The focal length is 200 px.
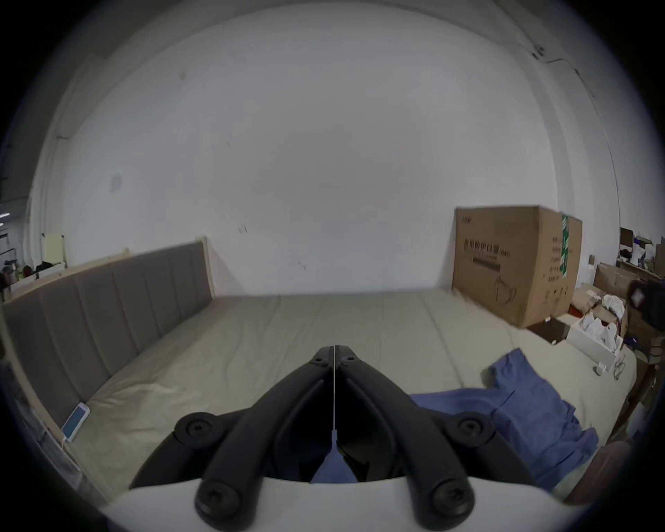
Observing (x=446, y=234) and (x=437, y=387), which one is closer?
(x=437, y=387)

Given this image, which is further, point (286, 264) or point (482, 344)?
point (286, 264)

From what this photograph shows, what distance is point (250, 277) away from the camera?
1093 millimetres

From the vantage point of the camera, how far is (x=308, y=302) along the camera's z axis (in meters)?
0.970

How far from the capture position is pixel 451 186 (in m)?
0.990

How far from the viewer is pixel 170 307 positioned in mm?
686

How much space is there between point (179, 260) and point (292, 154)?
808 mm

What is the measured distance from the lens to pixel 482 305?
2.592 ft

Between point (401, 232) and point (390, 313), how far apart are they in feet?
1.571

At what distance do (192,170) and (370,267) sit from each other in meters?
1.265

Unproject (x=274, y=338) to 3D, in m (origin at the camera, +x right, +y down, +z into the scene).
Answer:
(-0.206, 0.254, 0.650)

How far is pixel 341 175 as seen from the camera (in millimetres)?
984

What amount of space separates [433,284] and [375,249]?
1.440 feet

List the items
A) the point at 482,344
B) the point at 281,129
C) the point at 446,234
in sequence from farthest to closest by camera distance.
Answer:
the point at 446,234 > the point at 281,129 > the point at 482,344

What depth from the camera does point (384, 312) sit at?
2.703 ft

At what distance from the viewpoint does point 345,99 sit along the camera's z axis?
0.881m

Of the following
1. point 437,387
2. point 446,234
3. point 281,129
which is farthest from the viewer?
point 446,234

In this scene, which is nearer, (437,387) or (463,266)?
(437,387)

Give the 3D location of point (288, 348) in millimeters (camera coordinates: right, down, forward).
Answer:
(-142, 263, 592)

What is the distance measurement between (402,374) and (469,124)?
4.954 ft

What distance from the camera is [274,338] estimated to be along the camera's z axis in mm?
650

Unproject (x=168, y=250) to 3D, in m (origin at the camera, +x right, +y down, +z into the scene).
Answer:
(-0.757, -0.075, 0.705)

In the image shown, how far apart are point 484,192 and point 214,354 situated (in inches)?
65.14
